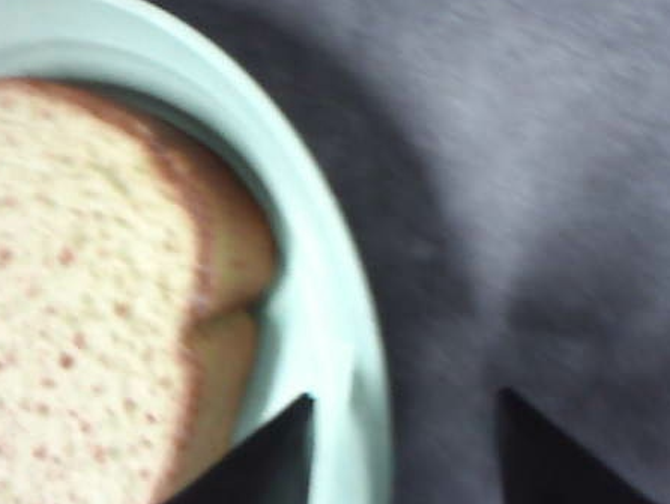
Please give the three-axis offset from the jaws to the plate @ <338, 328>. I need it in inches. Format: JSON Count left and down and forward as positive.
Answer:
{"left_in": 0.5, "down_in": -0.4, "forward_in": 0.6}
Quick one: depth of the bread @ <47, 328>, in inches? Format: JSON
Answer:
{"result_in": 5.6}
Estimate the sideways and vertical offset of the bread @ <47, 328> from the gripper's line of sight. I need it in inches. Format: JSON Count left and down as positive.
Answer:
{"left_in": 3.0, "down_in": -0.2}
